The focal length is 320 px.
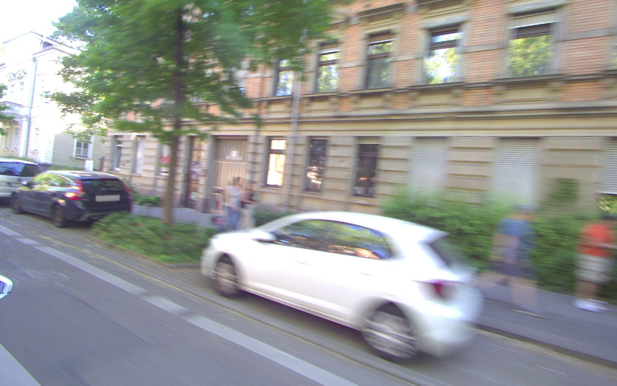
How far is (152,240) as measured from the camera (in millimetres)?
6537

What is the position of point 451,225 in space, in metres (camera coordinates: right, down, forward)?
(3.60, 0.57, 8.07)

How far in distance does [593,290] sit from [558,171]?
3.32 metres

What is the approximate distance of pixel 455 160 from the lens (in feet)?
30.7

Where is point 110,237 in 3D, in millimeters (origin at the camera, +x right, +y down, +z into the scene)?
(-4623, 809, 7363)

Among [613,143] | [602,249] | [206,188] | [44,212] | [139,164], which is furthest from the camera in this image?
[139,164]

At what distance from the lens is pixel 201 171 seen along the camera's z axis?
14.9m

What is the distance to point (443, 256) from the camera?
3.59 metres

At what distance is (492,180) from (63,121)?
30.3 metres

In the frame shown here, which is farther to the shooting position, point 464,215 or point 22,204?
point 22,204

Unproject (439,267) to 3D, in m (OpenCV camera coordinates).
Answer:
(1.38, 0.68, 3.39)

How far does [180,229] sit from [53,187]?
4.58m

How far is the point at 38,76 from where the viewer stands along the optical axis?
85.1ft

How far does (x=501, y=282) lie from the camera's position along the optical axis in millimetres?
5723

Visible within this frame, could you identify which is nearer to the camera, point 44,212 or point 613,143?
point 613,143

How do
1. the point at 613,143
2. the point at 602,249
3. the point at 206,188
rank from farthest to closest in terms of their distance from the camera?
the point at 206,188 > the point at 613,143 > the point at 602,249

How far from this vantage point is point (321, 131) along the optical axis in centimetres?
1180

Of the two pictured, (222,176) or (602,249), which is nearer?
(602,249)

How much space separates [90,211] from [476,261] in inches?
393

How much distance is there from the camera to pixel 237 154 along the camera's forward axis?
14334 mm

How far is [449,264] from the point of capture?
3549 mm

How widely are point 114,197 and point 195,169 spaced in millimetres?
6936

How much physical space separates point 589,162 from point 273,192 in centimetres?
980
